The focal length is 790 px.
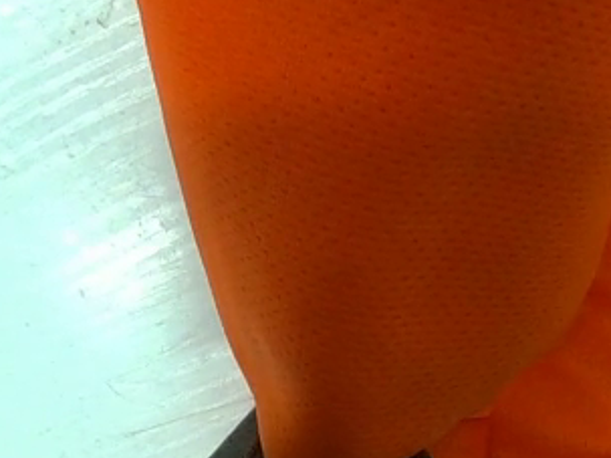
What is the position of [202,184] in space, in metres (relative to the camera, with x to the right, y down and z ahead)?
(-0.013, -0.005, 0.102)

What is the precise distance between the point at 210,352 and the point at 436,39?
0.095 m

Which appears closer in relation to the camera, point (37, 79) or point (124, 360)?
point (37, 79)

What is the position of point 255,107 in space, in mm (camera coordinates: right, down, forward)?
(-6, -14, 97)

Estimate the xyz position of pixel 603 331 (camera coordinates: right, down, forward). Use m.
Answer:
(0.057, 0.019, 0.146)

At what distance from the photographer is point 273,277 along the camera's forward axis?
10.1 centimetres

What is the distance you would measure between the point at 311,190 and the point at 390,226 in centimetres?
1.1

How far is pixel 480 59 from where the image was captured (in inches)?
3.61

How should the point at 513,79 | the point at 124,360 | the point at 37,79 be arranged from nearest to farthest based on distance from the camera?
the point at 513,79 → the point at 37,79 → the point at 124,360

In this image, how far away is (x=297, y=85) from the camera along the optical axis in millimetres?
95

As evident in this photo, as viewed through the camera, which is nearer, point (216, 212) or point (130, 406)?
point (216, 212)

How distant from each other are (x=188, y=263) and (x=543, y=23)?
8.9cm

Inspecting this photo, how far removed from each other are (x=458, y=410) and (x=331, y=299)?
26 millimetres

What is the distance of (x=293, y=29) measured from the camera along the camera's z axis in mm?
94

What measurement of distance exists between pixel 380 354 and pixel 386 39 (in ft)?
0.128

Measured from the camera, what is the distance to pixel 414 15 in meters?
0.091

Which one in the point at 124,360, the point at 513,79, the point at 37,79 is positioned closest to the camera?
the point at 513,79

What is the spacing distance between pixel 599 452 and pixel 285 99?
10.4 cm

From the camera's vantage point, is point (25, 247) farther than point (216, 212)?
Yes

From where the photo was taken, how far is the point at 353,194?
0.097 metres

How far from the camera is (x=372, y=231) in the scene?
9.8cm

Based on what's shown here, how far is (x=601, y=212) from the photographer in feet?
0.338

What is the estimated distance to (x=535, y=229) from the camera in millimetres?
99
